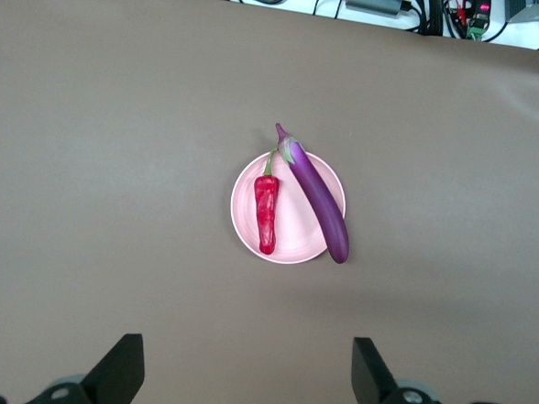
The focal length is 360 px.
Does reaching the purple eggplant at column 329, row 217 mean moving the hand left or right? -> Right
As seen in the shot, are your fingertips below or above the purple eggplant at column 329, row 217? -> Below
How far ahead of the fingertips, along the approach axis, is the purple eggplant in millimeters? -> 422 millimetres
